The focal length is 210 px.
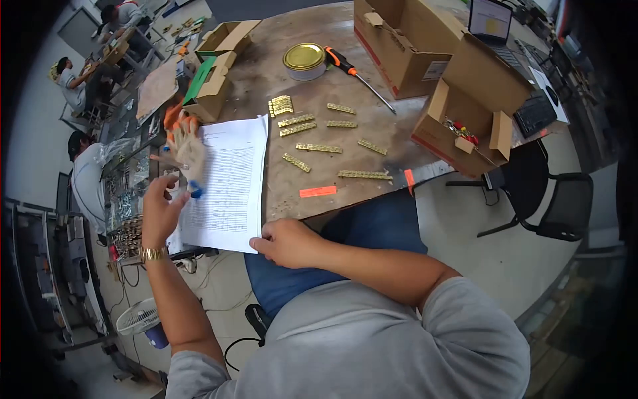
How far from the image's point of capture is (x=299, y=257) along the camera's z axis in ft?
1.004

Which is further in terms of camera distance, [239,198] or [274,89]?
[274,89]

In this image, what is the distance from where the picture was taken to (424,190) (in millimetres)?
943

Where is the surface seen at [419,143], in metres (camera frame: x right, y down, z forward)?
(0.218, -0.108, 0.403)

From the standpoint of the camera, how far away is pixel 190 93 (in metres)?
0.353

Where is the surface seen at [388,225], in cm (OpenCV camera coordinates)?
(17.9, 8.4, 51.2)

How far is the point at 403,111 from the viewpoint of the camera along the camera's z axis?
418mm

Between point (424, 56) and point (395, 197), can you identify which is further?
point (395, 197)

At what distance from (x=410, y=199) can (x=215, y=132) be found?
55.5 centimetres

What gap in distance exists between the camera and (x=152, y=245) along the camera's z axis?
264 mm

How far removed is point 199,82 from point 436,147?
52.9 cm

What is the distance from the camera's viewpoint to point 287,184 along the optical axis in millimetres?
407

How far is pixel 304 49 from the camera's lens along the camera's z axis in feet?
1.355

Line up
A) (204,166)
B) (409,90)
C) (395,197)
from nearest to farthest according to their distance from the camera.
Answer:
(409,90) → (204,166) → (395,197)

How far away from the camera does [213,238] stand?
384 millimetres

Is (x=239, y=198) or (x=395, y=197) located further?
(x=395, y=197)

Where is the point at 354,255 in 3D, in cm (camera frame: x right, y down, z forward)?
(5.5, 9.8, 31.0)

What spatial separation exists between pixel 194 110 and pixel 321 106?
315 millimetres

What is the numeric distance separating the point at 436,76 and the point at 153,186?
0.619m

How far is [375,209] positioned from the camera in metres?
0.533

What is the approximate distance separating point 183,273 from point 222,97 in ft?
3.630

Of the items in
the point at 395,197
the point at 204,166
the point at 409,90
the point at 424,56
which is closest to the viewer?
the point at 424,56

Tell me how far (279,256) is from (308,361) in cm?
17.5
